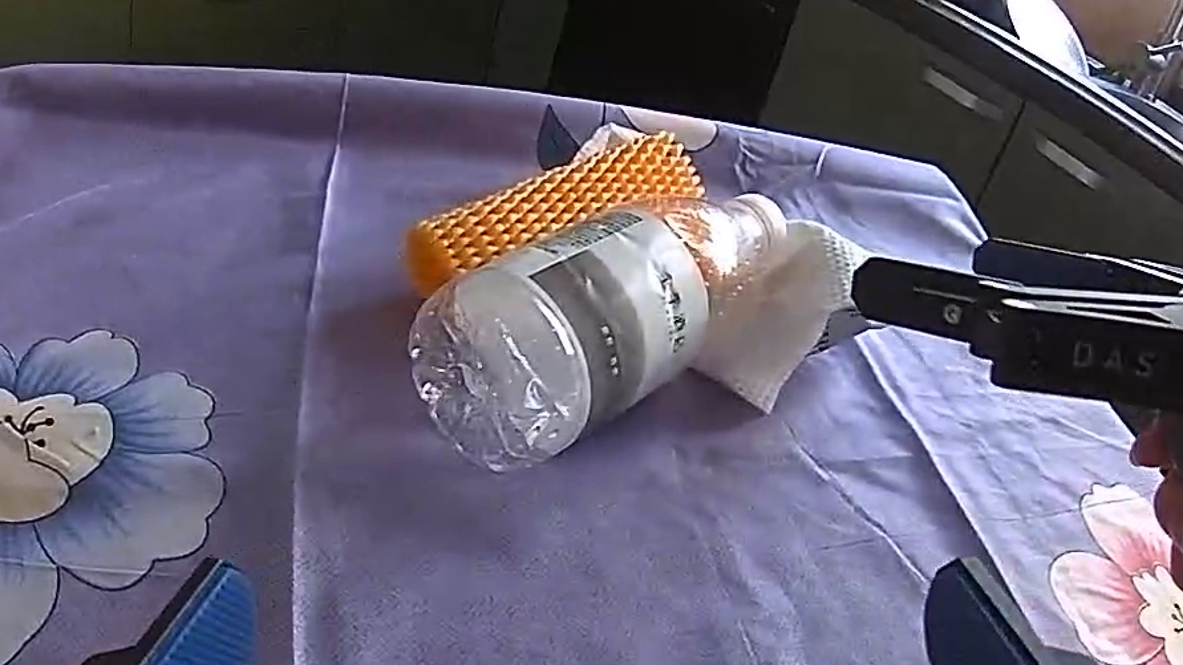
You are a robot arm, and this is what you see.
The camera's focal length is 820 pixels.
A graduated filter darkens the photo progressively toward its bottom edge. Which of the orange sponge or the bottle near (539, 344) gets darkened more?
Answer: The bottle
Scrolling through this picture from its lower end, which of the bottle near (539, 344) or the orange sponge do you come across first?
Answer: The bottle
